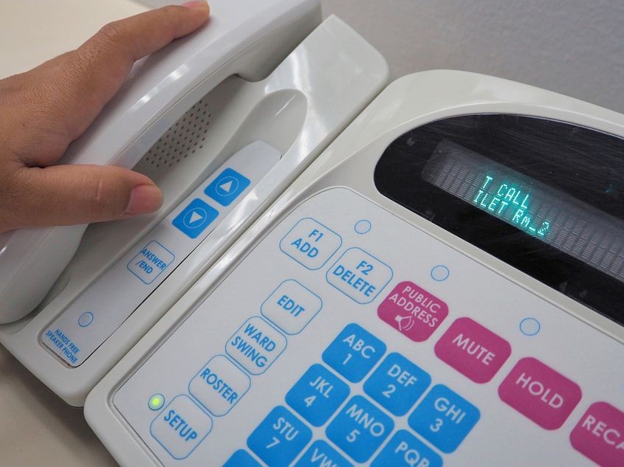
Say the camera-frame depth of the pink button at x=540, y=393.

roughly 31.2 cm

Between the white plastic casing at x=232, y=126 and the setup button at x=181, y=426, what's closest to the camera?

the setup button

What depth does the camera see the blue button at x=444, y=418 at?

roughly 31.6 cm

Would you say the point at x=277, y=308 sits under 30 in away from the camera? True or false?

true

